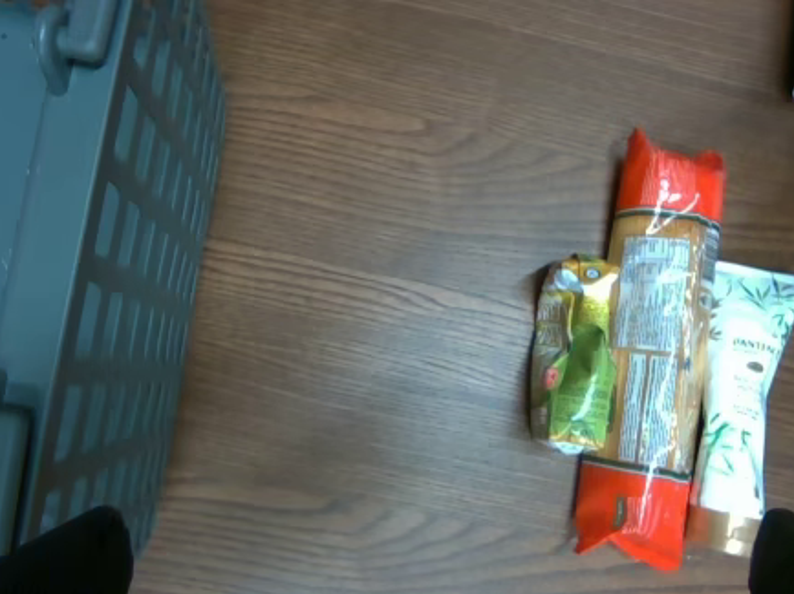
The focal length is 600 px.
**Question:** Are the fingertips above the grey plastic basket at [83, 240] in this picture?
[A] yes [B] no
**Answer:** B

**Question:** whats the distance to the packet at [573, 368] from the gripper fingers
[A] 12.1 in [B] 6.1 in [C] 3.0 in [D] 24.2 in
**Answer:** A

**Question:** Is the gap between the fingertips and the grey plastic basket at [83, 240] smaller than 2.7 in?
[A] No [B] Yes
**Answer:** A

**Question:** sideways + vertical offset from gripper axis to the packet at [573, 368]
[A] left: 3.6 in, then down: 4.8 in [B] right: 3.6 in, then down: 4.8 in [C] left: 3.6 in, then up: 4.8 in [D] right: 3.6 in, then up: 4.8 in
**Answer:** B

